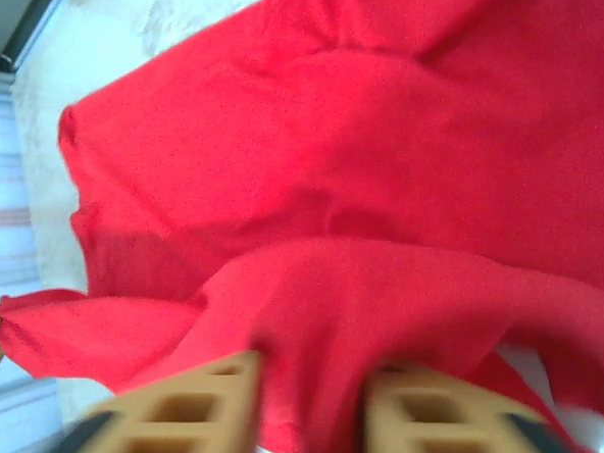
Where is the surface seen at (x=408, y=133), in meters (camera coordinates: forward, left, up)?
(0.212, -0.057, 0.049)

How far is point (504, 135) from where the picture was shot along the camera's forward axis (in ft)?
0.608

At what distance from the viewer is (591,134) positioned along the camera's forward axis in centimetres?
16.5

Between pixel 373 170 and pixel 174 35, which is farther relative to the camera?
pixel 174 35

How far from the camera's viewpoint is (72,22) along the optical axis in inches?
20.62

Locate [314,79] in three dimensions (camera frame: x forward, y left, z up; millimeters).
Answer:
(248, -8, 91)

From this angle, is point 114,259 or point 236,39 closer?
point 236,39

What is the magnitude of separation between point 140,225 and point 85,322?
0.113 meters

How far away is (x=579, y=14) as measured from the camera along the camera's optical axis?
0.167m

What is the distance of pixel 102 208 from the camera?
491mm

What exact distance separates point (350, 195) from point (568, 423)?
15.4 cm

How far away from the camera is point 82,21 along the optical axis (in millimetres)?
505

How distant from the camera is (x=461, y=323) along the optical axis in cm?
9.6

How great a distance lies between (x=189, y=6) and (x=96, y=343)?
307 millimetres

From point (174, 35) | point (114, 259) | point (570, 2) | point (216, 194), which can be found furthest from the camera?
point (114, 259)

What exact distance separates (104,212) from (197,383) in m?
0.471

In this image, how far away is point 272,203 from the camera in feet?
0.938

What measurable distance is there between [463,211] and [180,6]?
0.321 m

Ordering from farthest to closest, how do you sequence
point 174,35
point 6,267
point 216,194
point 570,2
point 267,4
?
point 6,267 > point 174,35 > point 216,194 > point 267,4 > point 570,2

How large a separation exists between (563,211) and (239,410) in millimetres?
169

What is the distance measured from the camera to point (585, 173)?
0.168 m

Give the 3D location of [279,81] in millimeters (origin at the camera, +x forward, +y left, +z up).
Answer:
(276, 16, 100)

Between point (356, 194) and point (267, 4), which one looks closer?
point (356, 194)
